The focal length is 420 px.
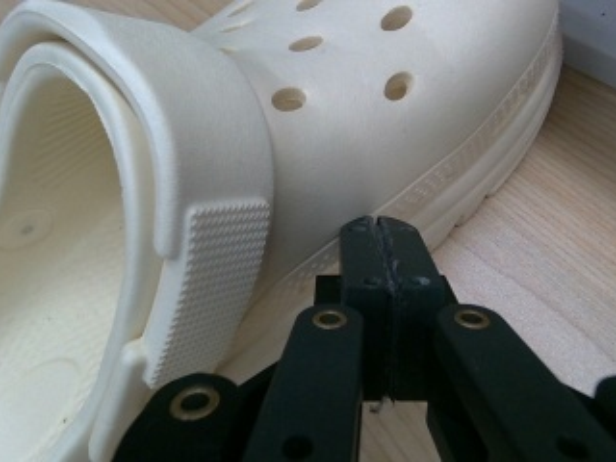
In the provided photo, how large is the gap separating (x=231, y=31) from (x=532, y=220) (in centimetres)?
11.2

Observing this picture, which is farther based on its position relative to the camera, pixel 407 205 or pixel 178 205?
pixel 407 205

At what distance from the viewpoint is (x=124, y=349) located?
0.221 ft

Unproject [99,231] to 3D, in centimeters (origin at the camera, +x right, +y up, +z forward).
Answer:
(-6.3, 0.0, 13.3)

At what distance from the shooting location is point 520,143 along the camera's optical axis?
0.133 m

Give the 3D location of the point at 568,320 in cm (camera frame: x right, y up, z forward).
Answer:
(8.1, -2.8, 12.3)

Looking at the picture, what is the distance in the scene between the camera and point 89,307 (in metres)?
0.132

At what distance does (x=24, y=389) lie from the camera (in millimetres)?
126

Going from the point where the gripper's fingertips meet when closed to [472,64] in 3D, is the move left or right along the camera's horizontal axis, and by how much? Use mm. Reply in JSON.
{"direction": "right", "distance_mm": 23}

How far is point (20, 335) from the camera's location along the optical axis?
0.130m

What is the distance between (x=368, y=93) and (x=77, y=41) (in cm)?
5.7

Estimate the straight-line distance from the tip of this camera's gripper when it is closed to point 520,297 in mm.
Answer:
56

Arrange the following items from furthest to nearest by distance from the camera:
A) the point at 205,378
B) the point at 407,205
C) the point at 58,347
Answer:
the point at 58,347 > the point at 407,205 > the point at 205,378

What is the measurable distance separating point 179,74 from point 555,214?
0.411ft

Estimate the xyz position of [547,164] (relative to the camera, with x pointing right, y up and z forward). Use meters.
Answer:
(0.086, 0.024, 0.143)

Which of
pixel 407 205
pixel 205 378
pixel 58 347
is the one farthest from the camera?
pixel 58 347

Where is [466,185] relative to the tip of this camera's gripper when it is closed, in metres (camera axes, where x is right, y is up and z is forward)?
(0.029, 0.020, 0.008)

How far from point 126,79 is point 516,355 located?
7.3 centimetres

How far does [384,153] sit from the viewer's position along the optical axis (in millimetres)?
97

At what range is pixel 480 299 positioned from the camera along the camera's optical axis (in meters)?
0.133

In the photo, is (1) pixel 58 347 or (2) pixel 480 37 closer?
(2) pixel 480 37

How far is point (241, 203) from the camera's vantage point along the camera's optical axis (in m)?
0.070

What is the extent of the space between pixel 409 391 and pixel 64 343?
0.343ft

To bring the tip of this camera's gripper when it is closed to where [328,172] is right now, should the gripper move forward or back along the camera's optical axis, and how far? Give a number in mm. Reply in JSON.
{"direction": "back", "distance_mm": 21}

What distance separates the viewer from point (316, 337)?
0.067m

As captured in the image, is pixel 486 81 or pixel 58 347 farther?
pixel 58 347

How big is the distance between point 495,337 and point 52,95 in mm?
106
